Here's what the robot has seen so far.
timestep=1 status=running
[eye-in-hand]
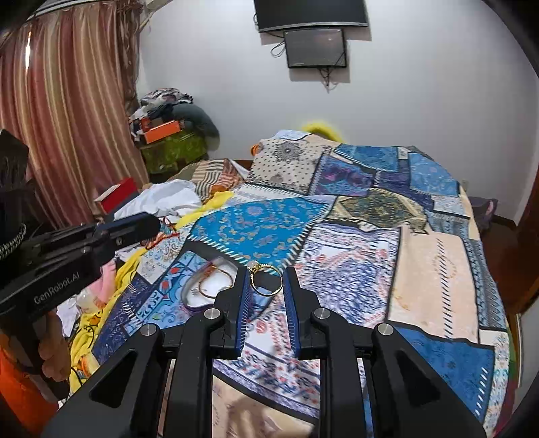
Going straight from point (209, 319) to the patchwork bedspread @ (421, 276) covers 314 mm.
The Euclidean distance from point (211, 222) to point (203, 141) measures 1547 mm.
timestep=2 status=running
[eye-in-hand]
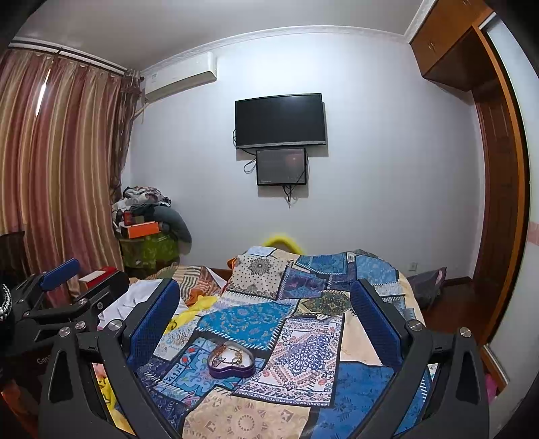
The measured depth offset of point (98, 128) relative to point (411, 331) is 1356 mm.
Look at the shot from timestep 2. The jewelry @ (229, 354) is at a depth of 395 mm.
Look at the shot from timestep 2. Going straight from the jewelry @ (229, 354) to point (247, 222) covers 1441 mm.
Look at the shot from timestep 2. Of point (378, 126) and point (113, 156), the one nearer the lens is point (378, 126).
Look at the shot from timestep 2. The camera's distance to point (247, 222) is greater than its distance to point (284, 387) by 1520 mm.
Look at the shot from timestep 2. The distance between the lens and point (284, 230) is 1738 mm.
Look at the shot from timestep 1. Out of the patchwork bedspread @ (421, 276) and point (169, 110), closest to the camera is the patchwork bedspread @ (421, 276).
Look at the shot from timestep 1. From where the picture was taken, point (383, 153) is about 700 mm away.
